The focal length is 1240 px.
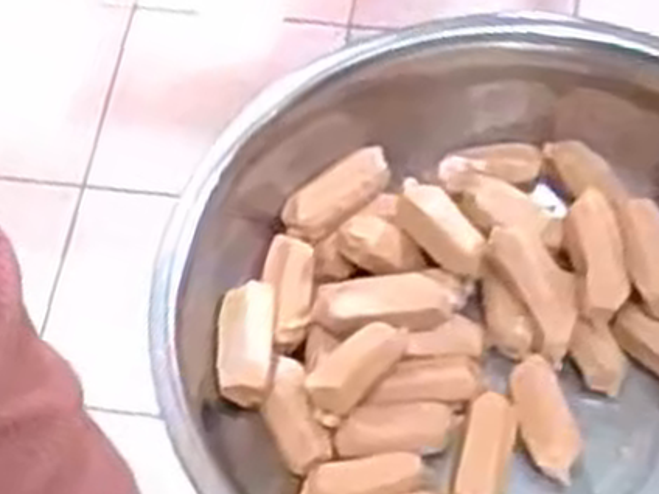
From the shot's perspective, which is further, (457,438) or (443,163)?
(443,163)

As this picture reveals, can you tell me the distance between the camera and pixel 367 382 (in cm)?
47.3

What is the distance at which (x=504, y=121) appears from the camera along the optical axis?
1.876 feet

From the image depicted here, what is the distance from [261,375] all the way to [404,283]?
0.070m

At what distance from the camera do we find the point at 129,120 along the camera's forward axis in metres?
1.672

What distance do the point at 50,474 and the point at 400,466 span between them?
199 mm

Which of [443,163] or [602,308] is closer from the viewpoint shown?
[602,308]

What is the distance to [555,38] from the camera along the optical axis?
50.9 centimetres

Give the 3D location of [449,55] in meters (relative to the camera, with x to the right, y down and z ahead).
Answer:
(0.051, -0.081, 0.532)

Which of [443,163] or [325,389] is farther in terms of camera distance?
[443,163]

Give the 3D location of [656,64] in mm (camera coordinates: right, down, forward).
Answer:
(131, -73, 505)

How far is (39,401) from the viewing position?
0.306 m

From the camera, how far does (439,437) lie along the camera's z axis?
0.484 m

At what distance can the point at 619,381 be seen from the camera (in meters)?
0.493

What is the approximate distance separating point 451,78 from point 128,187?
3.645 feet

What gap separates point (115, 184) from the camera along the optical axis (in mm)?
1629

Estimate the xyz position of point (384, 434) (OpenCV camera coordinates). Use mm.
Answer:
(21, 73, 479)

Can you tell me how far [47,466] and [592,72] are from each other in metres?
0.323

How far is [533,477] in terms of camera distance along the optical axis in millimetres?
488

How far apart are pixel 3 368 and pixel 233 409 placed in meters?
0.185
